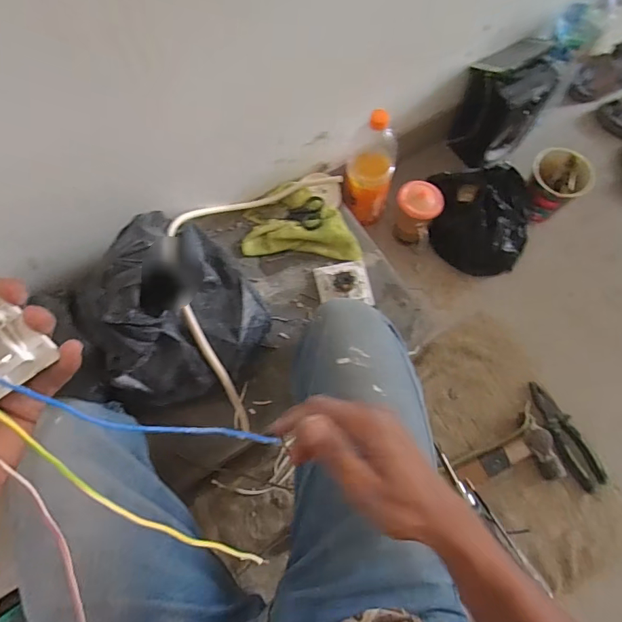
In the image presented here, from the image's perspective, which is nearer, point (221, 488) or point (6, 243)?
point (6, 243)

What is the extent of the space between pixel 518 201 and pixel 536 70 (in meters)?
0.237

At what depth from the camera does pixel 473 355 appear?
0.809m

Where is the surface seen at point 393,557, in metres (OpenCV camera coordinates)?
(0.082, 0.244, 0.435)

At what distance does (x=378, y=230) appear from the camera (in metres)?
0.899

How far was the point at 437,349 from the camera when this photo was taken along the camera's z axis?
2.639 feet

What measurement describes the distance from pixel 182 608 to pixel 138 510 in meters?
0.111

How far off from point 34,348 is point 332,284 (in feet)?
1.726

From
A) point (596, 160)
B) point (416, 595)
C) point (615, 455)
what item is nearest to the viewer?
point (416, 595)

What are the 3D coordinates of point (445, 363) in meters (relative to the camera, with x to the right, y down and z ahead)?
(0.248, 0.096, 0.802)

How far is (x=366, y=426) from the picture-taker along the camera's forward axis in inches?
12.15

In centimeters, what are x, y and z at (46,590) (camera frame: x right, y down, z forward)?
(-26.1, 27.6, 43.6)

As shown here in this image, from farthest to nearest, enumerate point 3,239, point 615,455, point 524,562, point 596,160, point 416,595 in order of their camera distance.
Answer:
point 615,455
point 596,160
point 524,562
point 3,239
point 416,595

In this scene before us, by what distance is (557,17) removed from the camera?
78.9cm

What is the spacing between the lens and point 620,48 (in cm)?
99.0

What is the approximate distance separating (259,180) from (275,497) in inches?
21.39

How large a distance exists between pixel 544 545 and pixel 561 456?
146 mm

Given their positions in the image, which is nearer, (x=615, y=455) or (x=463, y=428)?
(x=463, y=428)

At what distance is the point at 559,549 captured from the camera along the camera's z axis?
0.697m

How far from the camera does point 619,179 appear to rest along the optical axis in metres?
0.953

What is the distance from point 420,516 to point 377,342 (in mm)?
284

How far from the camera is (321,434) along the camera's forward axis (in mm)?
291

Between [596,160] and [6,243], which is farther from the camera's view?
[596,160]
